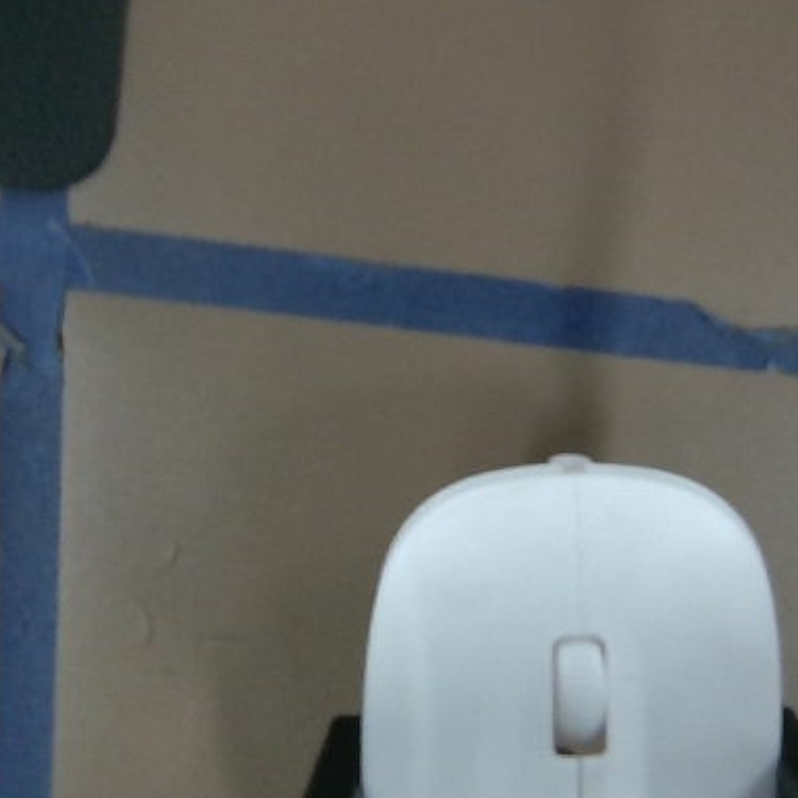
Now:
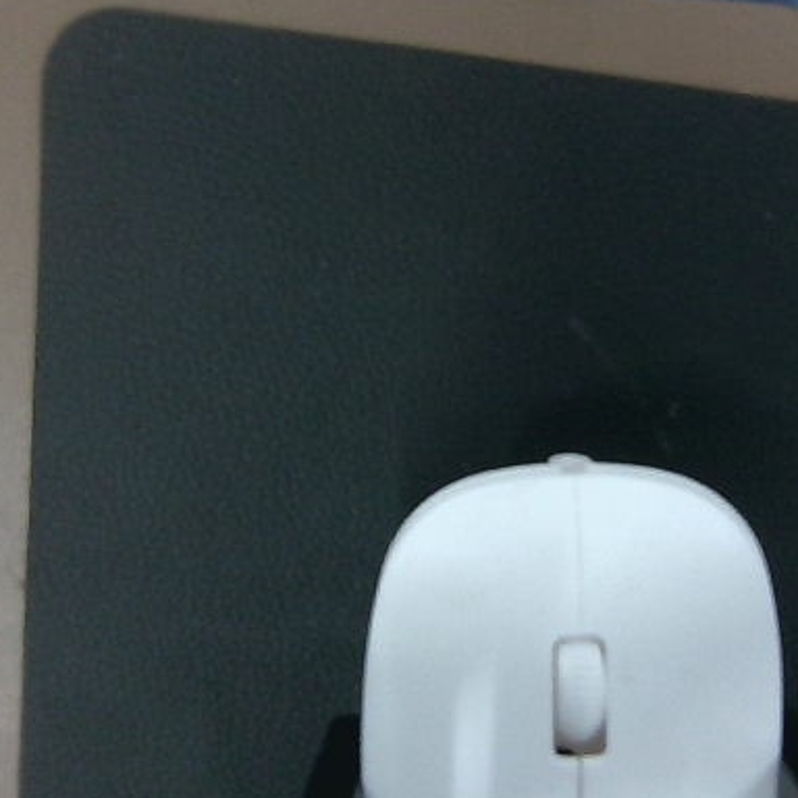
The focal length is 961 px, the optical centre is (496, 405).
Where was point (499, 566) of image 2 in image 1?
moved
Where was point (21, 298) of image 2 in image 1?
out of view
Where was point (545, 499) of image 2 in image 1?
moved
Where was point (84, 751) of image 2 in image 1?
out of view
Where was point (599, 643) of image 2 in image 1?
moved
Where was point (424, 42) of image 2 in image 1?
out of view
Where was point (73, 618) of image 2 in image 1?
out of view
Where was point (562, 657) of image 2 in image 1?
moved
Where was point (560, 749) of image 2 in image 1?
moved
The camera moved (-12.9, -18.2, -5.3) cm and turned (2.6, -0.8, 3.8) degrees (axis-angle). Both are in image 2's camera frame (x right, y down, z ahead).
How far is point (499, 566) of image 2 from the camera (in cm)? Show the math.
Same point in image 1: it moved, so can't triangulate
Depth by eye ≈ 12.8 cm
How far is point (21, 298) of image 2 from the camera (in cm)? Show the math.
Same point in image 1: out of view, so can't triangulate
Depth by eye ≈ 15.2 cm
